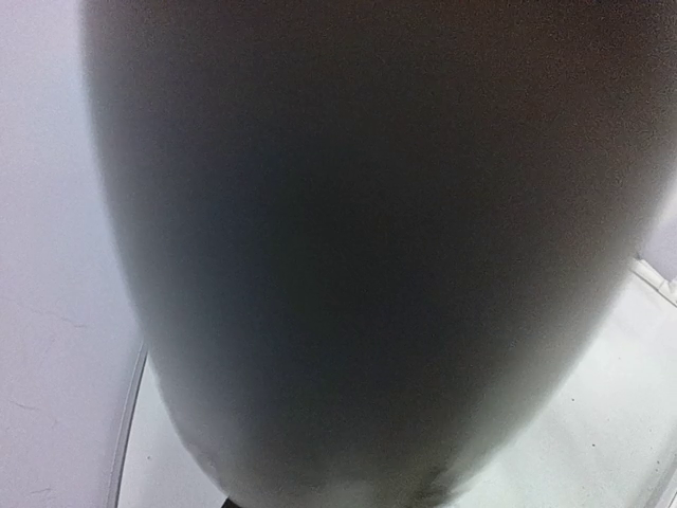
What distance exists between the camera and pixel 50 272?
26.3 cm

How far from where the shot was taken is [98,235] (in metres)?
0.36

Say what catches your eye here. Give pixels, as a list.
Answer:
- dark blurred mass (360,254)

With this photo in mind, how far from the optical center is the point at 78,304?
0.31 m

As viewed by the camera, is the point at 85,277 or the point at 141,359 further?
the point at 141,359

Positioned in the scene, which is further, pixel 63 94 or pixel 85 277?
pixel 85 277

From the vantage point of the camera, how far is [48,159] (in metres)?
0.26

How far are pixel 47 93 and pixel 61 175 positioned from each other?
0.08 metres

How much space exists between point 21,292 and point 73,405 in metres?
0.13

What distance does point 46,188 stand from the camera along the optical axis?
10.09 inches

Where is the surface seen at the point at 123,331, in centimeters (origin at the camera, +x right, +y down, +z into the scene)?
(-26.7, 10.9, 40.6)

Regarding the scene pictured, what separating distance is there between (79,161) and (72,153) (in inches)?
0.64

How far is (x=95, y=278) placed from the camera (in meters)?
0.35

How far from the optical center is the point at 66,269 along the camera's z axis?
290mm

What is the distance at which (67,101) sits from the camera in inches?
10.85

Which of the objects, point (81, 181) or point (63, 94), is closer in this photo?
point (63, 94)

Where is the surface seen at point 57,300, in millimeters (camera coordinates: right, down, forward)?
(-256, 49, 271)

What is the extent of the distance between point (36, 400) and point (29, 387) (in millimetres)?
14
